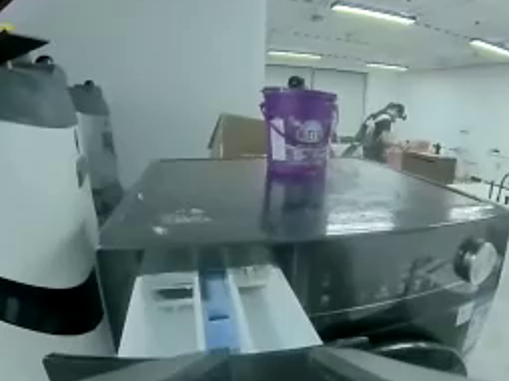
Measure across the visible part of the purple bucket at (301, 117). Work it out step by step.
Physical span ≈ 14.3 cm
Edge pixels: (267, 133), (333, 133)
Span in the image = 333 − 267 = 66 px
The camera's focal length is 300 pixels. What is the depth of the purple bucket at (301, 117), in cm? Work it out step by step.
Depth = focal length × physical span ÷ span in the image = 300 × 14.3 ÷ 66 = 65.0 cm
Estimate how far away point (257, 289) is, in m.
0.332
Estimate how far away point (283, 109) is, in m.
0.612
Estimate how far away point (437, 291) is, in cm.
39.2
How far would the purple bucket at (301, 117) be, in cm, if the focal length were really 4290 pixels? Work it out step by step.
Depth = focal length × physical span ÷ span in the image = 4290 × 14.3 ÷ 66 = 929.5 cm
